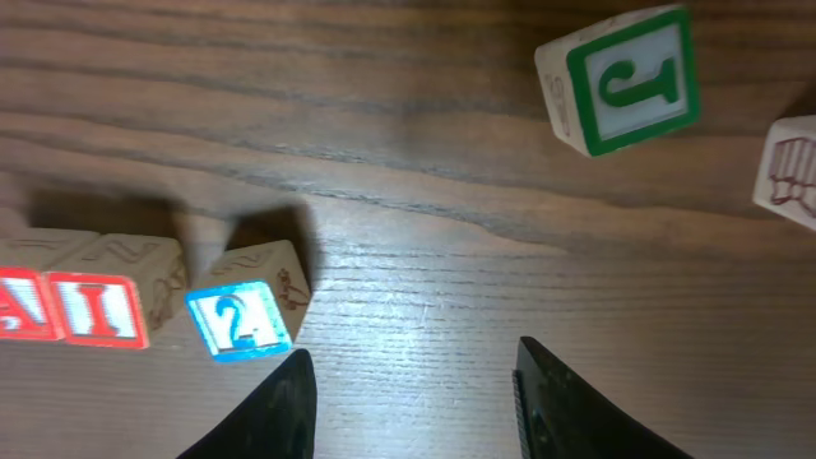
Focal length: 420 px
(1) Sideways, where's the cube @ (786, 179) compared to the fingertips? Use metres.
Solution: 0.124m to the right
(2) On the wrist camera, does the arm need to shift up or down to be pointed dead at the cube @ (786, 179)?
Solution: Up
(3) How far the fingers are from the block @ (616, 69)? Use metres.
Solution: 0.093m
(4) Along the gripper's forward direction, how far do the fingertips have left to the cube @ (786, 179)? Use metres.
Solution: 0.057m
